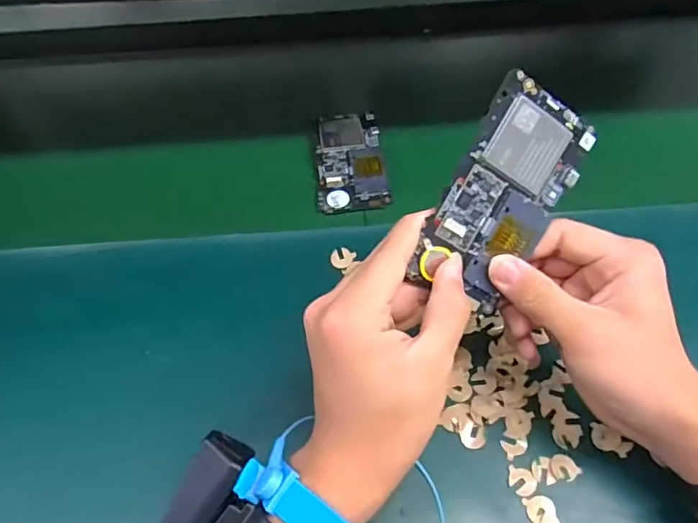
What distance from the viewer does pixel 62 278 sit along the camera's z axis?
44.4 centimetres

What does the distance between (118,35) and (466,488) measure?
81.1 centimetres

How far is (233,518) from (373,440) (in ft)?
0.286

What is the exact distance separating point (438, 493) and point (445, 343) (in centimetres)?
12.0

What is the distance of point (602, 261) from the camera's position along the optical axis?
0.296 meters

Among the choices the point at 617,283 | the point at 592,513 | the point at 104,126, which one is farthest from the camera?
the point at 104,126

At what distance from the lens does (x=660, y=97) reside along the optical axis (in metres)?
0.799

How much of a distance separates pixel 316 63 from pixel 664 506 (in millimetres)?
610

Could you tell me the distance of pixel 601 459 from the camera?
0.337m

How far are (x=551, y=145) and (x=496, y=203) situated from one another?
44 millimetres

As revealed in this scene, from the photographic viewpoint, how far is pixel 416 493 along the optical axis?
1.083ft

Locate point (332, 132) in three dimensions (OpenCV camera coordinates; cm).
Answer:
(-1.5, -12.6, 53.5)

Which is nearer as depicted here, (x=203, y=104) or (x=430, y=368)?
(x=430, y=368)

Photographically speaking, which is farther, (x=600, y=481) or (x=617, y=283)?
(x=600, y=481)

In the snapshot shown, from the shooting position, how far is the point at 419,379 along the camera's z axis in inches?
10.50

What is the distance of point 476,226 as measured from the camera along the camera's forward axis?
0.985 ft

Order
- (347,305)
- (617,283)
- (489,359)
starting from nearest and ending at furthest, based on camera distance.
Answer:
(347,305)
(617,283)
(489,359)

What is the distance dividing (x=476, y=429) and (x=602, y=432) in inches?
3.32

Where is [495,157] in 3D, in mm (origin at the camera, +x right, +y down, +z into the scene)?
(81, -56, 293)

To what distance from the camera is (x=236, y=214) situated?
66.1 cm

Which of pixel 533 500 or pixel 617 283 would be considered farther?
pixel 533 500

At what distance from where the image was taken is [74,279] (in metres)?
0.445

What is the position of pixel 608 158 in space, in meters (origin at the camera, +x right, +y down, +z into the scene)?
(0.422, -0.164, 0.857)
